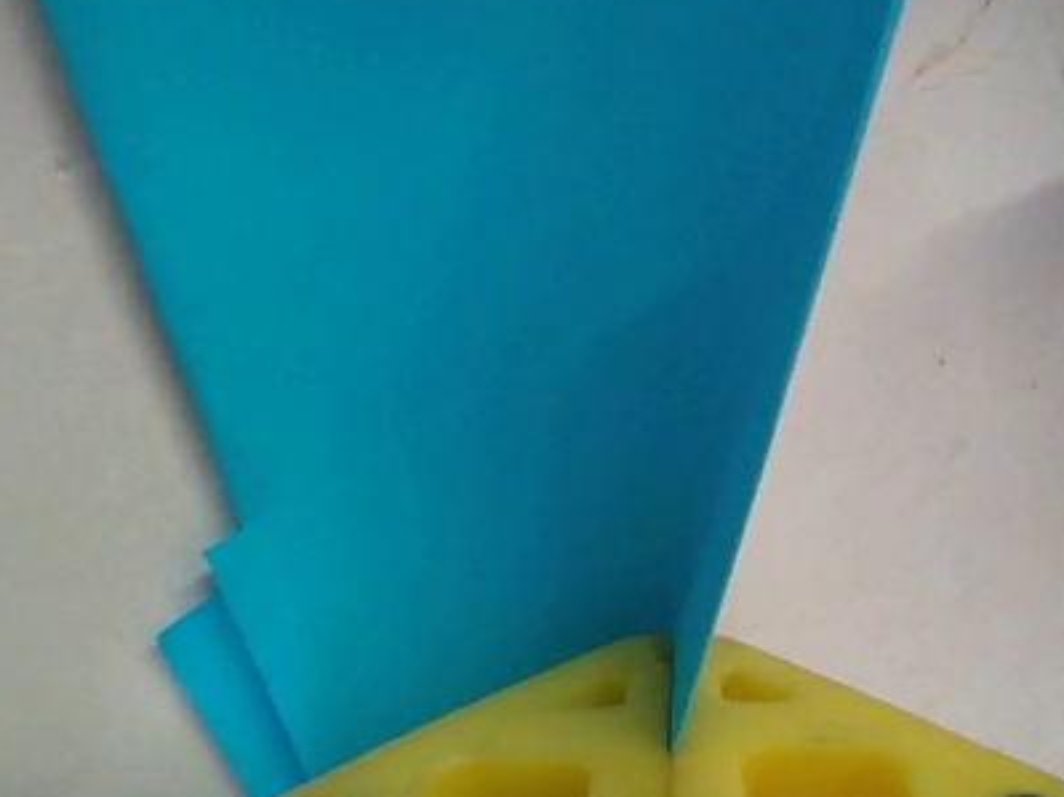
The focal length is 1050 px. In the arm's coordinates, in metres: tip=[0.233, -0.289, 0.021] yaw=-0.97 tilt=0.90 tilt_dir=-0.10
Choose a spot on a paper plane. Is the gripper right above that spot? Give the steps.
Paper plane: at (524, 145)
Going straight down, the gripper lands at: (629, 683)
Error right in the image ≈ -0.017 m
Error up in the image ≈ 0.048 m
Image right, in the arm's axes = (cos(yaw), sin(yaw)) = (cos(-0.97), sin(-0.97)) = (0.565, -0.825)
Image up, in the arm's axes = (-sin(yaw), cos(yaw)) = (0.825, 0.565)
Move = error right * image right + error up * image up = -0.017 * (0.565, -0.825) + 0.048 * (0.825, 0.565) = (0.030, 0.041) m
Target = tip + move = (0.233, -0.289) + (0.030, 0.041) = (0.263, -0.248) m
Distance to move = sqrt(0.030^2 + 0.041^2) = 0.051 m
Lined up (within 0.02 m)? 0.051 >= 0.02, so no
